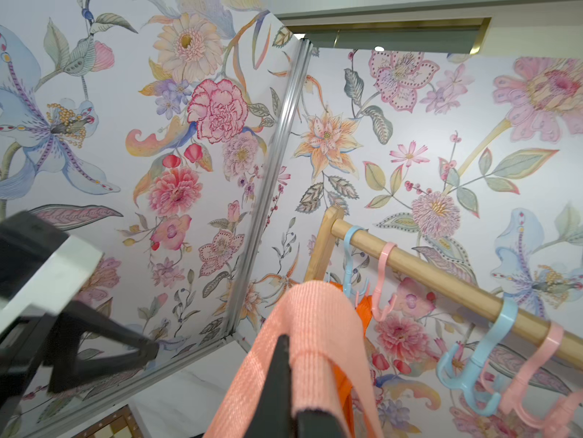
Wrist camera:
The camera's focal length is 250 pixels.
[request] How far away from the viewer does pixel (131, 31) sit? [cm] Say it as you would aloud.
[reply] forty-two centimetres
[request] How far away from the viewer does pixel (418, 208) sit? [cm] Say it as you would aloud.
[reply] fifty-six centimetres
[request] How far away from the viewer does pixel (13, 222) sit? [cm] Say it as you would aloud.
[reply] twelve centimetres
